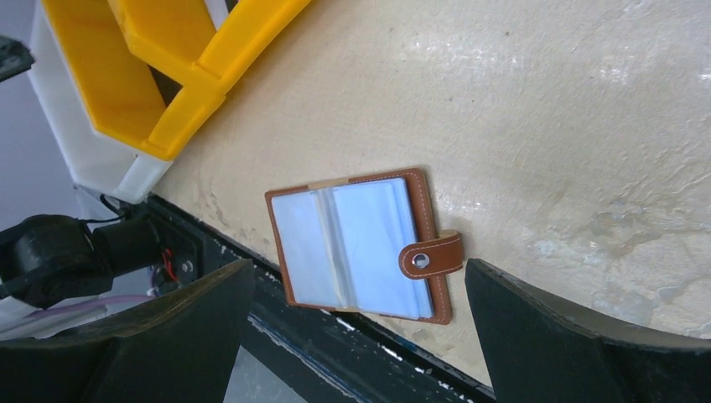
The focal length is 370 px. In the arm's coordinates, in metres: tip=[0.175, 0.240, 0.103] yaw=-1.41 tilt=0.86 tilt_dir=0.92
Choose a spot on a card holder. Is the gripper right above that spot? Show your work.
Card holder: pixel (430, 256)
Going straight down, the gripper lands at: (455, 221)
Gap right in the image ≈ -0.002 m
Gap up in the image ≈ -0.015 m
Image right, in the arm's axes = (cos(yaw), sin(yaw)) = (cos(-1.41), sin(-1.41)) = (0.160, -0.987)
Image up, in the arm's axes = (-sin(yaw), cos(yaw)) = (0.987, 0.160)
Move = gap right * image right + gap up * image up = -0.002 * (0.160, -0.987) + (-0.015) * (0.987, 0.160) = (-0.015, 0.000) m
New position = tip + move = (0.175, 0.240) + (-0.015, 0.000) = (0.160, 0.240) m
Distance to move = sqrt((-0.015)^2 + 0.000^2) = 0.015 m
Lined up (within 0.02 m)? 0.015 < 0.02, so yes
